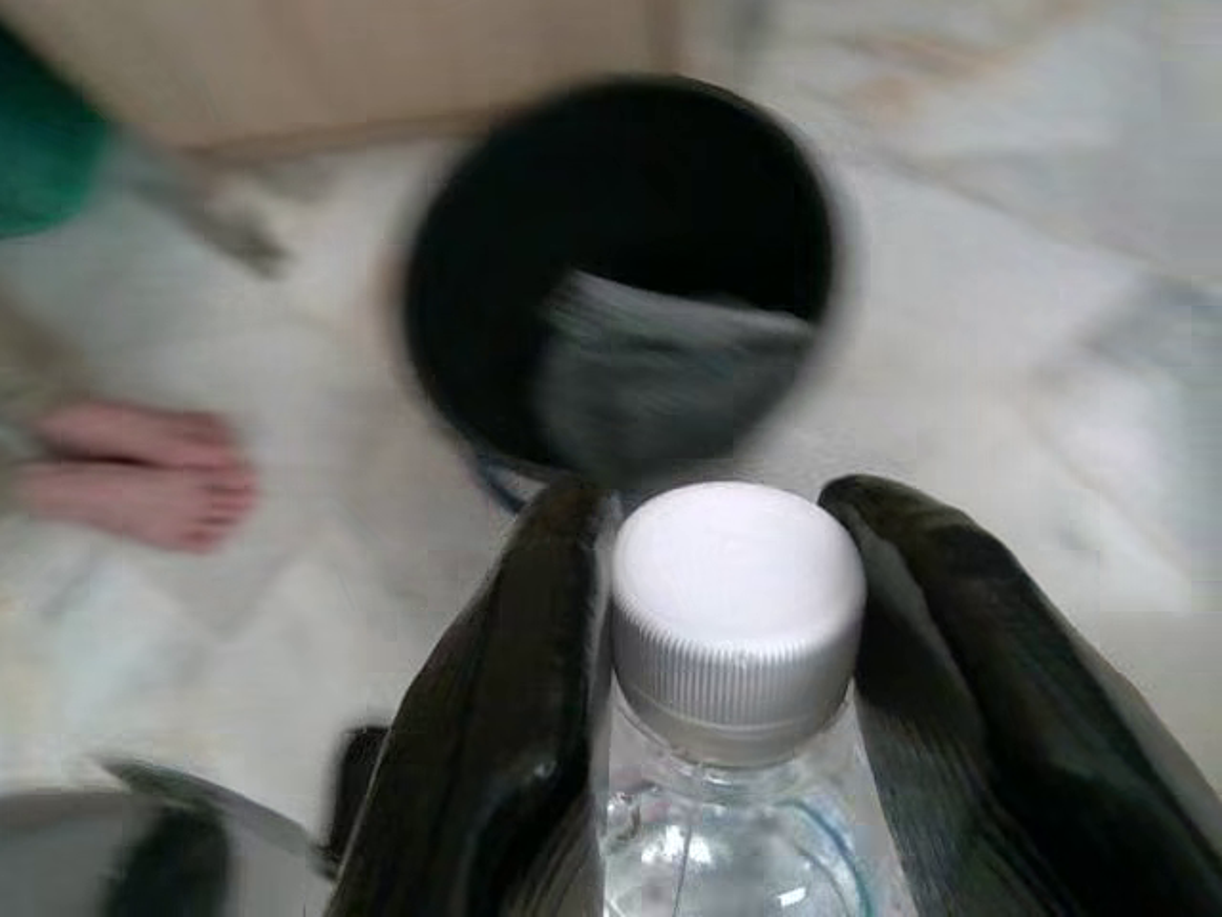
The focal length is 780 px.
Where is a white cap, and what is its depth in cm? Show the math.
Pixel: (736, 577)
Edge pixels: (738, 484), (738, 765)
Apparent size = 765 - 484 = 281 px
True size ≈ 3.2 cm
Depth = focal length * true size / apparent size = 780 * 3.2 / 281 = 8.9 cm
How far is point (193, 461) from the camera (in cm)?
80.0
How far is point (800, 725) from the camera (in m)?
0.081
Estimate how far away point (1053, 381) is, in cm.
74.0
